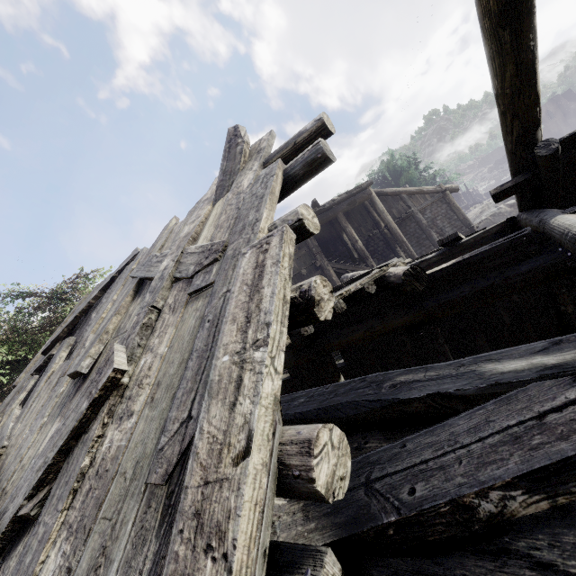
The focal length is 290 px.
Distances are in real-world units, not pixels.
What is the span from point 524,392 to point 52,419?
4.08 meters

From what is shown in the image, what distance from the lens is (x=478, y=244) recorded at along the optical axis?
6656 millimetres

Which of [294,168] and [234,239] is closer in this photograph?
[234,239]

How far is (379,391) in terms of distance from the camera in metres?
1.80

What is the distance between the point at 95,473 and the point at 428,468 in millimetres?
1872

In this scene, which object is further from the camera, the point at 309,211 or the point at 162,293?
the point at 162,293

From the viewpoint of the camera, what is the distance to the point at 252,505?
0.91 meters

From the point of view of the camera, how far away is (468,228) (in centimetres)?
1864

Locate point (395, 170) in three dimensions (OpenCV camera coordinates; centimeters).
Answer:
(1416, -1546, 3791)

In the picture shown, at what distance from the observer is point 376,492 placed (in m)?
1.13

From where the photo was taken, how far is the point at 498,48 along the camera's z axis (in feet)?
10.7

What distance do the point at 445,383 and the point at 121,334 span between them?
3.12 meters

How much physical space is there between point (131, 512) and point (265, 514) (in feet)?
2.81

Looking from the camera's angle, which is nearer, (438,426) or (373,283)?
(438,426)

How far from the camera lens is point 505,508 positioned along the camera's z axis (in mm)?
837

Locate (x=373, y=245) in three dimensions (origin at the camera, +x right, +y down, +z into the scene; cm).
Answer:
(559, -281, 1892)

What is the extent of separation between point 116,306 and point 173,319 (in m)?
1.87

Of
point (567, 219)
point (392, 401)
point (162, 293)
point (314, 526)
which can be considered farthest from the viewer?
point (567, 219)

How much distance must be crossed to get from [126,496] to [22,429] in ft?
11.2

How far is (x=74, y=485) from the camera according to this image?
178cm

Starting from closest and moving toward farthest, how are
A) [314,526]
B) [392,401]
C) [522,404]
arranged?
1. [522,404]
2. [314,526]
3. [392,401]

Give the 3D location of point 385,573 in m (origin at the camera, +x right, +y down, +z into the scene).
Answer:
(0.32, 0.94, 0.94)

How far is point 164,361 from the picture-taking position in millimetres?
2023
